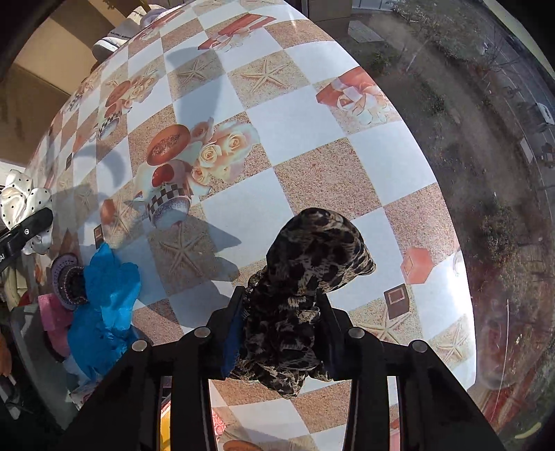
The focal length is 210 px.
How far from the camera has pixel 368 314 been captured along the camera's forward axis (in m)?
0.151

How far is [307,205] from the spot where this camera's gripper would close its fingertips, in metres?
0.070

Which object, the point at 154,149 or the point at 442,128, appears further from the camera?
the point at 442,128

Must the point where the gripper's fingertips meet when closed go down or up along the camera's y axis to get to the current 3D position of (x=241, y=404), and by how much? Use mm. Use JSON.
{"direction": "down", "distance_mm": 130}

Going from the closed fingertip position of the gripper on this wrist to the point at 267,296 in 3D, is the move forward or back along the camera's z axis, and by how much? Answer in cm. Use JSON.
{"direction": "back", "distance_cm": 3.2}

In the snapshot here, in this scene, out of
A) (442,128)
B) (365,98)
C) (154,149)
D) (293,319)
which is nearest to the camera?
(293,319)

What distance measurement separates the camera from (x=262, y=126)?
6.50 inches

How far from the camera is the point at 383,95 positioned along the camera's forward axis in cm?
15.3

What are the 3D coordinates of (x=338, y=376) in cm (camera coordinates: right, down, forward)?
(2.1, 5.0, 6.3)

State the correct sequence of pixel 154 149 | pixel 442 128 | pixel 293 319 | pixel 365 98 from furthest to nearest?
1. pixel 442 128
2. pixel 154 149
3. pixel 365 98
4. pixel 293 319

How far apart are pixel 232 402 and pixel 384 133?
28.9 centimetres

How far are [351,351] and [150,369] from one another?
76 mm

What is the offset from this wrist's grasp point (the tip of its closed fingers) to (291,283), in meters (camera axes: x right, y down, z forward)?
(0.004, -0.018, -0.043)

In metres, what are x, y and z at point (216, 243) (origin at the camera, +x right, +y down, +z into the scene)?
(-0.051, 0.005, 0.167)

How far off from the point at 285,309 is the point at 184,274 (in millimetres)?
118

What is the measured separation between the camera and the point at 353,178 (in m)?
0.155

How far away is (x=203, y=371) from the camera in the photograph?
0.060 m

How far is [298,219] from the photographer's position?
8.2 cm

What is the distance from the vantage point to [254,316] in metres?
0.097

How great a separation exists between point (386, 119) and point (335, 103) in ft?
0.155

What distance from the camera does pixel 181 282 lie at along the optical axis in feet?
0.558

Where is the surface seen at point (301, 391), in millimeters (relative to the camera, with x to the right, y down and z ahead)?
(20, 139, 156)

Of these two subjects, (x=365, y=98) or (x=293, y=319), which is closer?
(x=293, y=319)

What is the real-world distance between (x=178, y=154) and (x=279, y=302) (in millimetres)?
164

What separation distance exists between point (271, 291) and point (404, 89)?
97.8 cm

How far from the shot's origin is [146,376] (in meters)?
0.050

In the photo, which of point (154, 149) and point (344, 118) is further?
point (154, 149)
